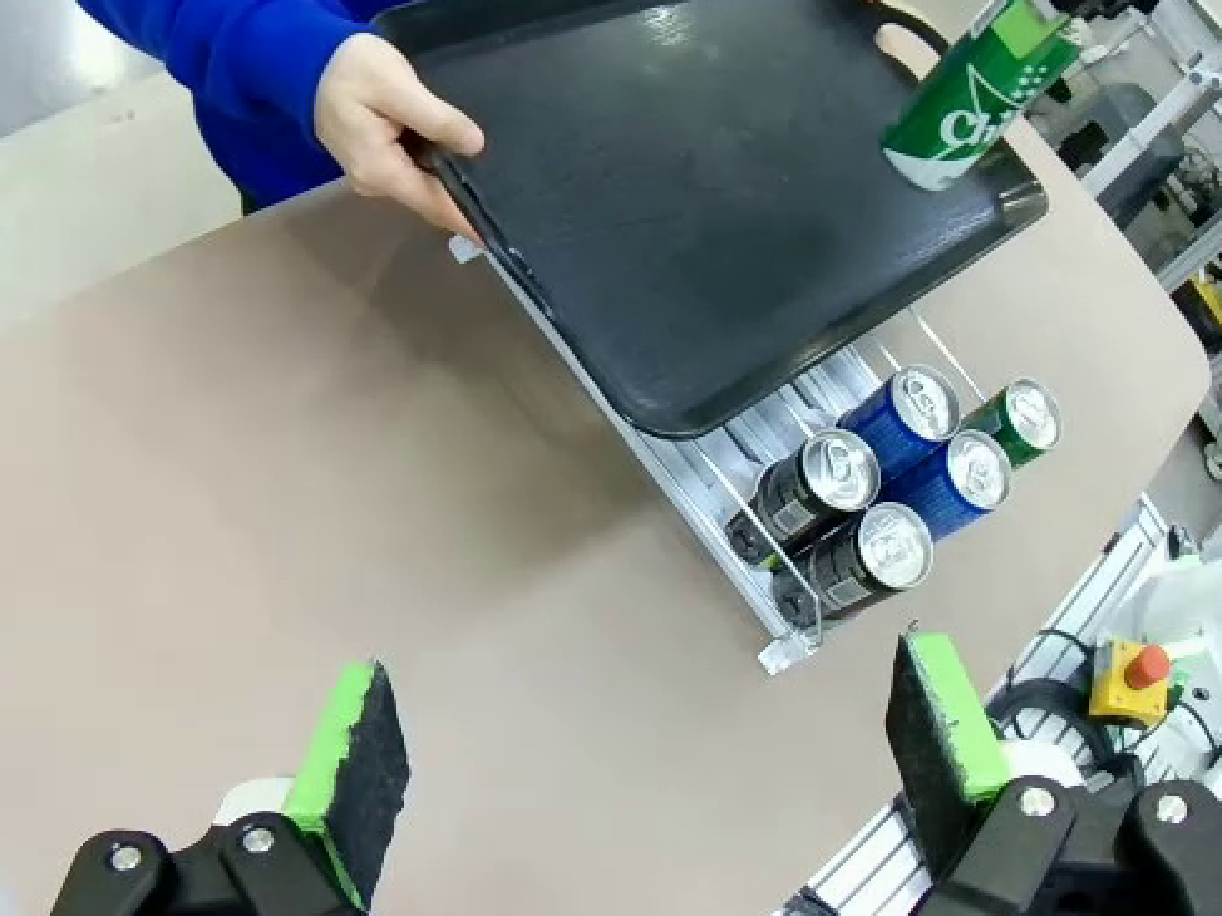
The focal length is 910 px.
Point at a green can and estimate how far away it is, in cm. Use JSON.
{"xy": [1020, 43], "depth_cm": 37.2}
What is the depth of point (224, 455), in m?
0.55
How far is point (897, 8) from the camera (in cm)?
61.4
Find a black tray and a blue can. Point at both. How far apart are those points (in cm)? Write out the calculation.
Black tray: at (686, 186), depth ~ 50.7 cm
Blue can: at (909, 417), depth ~ 52.1 cm
Gap across the image ~ 19.0 cm
Depth gap = 52.1 - 50.7 = 1.4 cm
Straight-line distance = sqrt(gap across the image**2 + depth gap**2) = sqrt(19.0**2 + 1.4**2) = 19.1 cm
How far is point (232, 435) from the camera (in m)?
0.55
